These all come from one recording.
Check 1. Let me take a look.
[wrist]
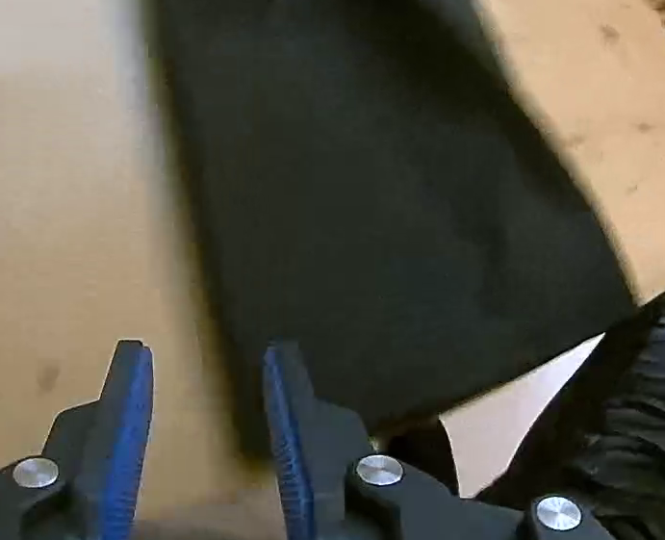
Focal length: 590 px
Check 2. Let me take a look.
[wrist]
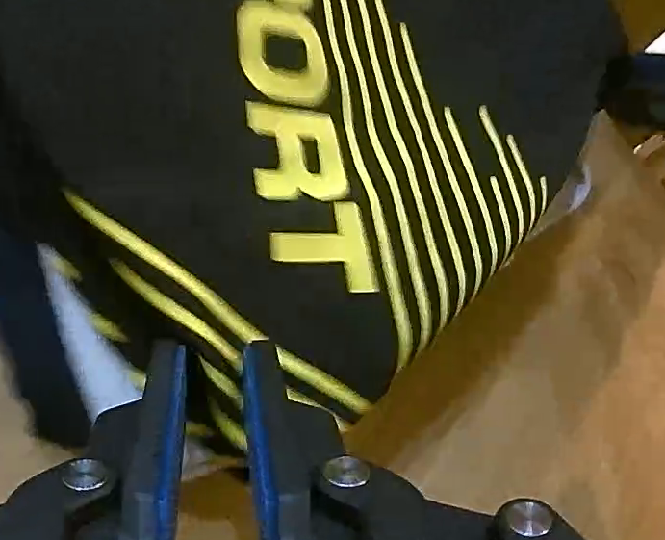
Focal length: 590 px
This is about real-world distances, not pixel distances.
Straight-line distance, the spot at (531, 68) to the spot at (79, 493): 17.6 cm.
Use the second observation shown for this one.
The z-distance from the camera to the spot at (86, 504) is 6.8 cm.
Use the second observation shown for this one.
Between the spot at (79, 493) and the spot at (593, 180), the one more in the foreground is the spot at (79, 493).
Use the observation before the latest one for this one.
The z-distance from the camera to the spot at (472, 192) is 23.3 cm.
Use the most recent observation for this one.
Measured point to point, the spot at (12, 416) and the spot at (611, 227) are 30.9 cm apart.
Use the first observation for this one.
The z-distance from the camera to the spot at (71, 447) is 8.2 cm.
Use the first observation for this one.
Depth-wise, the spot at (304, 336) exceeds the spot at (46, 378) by 4.1 cm.
